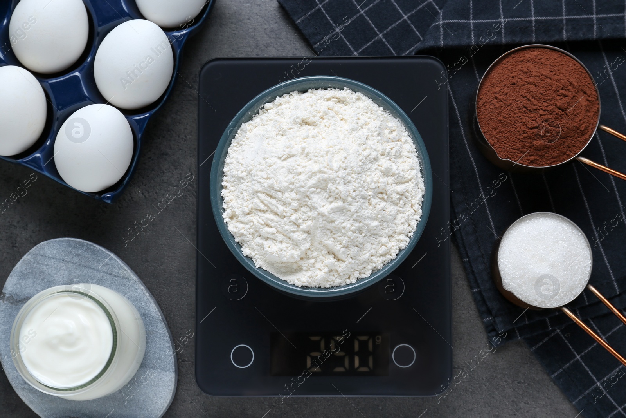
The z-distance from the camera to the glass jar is 0.42 m.
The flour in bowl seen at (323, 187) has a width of 0.11 m.
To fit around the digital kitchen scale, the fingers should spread 0.16 m.
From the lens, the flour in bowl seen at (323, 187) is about 0.37 m away.
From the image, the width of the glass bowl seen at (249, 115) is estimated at 0.13 m.
